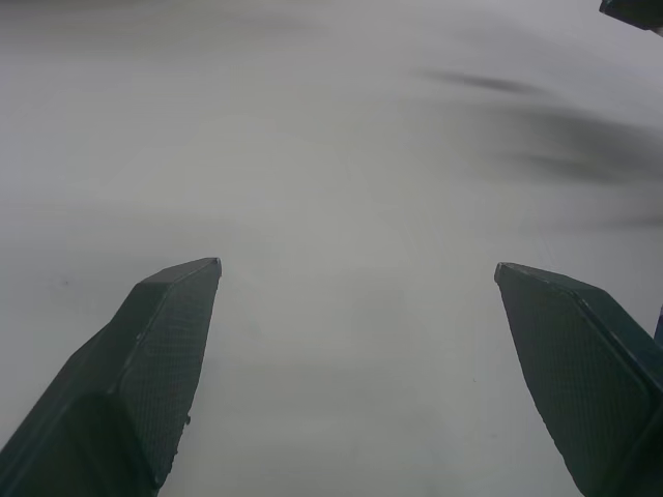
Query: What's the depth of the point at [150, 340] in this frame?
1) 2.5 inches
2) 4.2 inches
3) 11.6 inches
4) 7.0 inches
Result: 1
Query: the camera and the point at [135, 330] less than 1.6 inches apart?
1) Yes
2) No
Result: 2
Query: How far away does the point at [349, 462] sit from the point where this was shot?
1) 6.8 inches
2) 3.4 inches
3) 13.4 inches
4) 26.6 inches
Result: 2
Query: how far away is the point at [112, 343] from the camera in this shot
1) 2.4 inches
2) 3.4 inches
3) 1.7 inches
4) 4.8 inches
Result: 1
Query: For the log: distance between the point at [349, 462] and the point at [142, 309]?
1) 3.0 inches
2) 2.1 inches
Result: 2
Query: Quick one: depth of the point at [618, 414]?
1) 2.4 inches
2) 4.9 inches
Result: 1
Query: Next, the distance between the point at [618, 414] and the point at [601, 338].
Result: 0.4 inches
